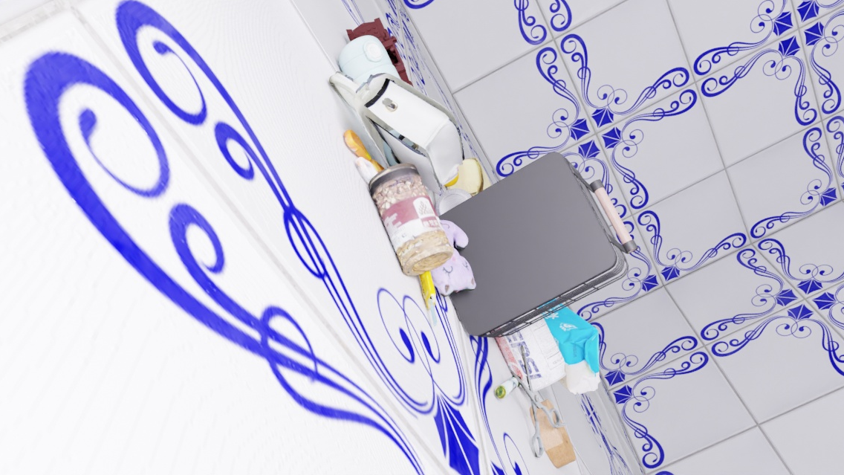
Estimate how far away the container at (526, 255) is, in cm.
88.9
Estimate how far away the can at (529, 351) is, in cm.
101.3
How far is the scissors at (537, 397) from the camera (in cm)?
91.8
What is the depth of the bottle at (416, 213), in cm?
71.1
